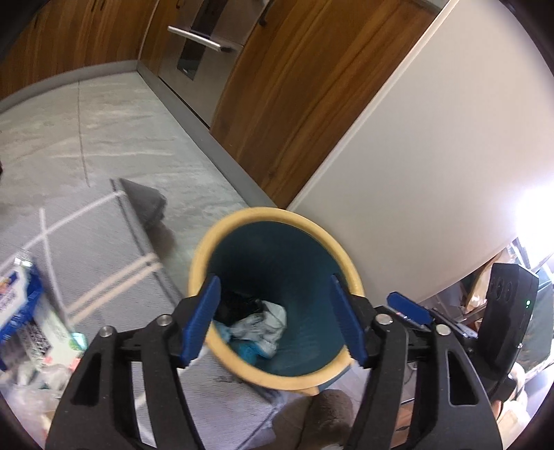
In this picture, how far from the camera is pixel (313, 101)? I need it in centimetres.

From where the picture was taken, pixel (313, 101) is about 40.6 centimetres away.

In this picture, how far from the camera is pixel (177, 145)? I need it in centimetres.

From where the picture was taken, pixel (177, 145) is about 70.5 centimetres away.

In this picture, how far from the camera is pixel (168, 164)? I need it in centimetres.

From where the picture was taken, pixel (168, 164) is about 63.5 centimetres away.

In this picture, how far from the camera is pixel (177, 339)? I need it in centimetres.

From where the picture was taken, pixel (177, 339) is about 6.4 centimetres away.

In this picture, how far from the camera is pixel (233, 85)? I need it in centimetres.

From where the picture was taken, pixel (233, 85) is about 52.0 centimetres away.

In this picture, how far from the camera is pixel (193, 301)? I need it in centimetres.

From where the picture was taken, pixel (193, 301) is about 8.6 centimetres away.

